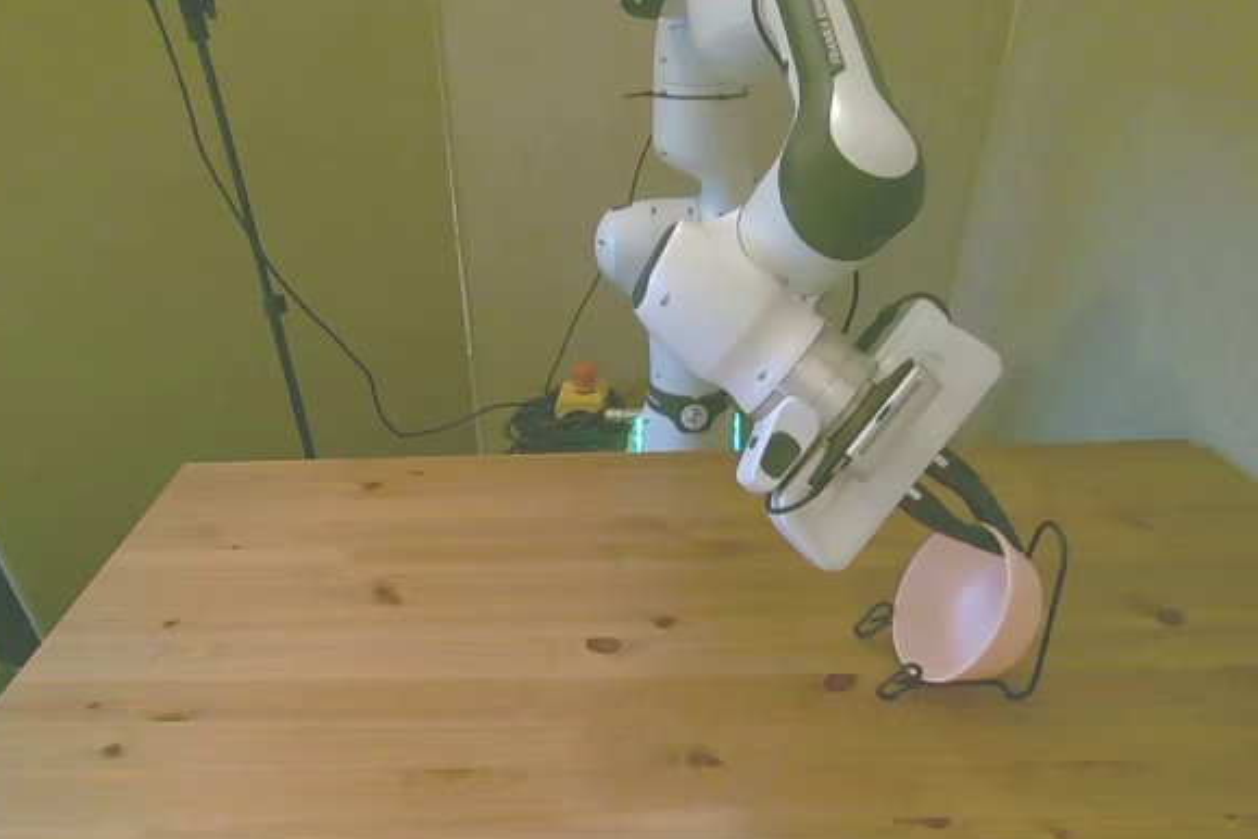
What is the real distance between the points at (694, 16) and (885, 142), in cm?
26.3
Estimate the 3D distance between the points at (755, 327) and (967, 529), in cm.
21.6
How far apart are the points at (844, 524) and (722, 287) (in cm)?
19.0
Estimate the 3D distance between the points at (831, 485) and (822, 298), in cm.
14.4
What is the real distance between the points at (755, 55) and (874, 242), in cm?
22.3
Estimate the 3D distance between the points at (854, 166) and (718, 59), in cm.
23.5
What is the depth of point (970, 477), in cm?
62.4
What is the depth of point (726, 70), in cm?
71.6
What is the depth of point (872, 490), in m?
0.619
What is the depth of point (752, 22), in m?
0.646
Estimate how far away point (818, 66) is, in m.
0.579
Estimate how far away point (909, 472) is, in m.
0.618
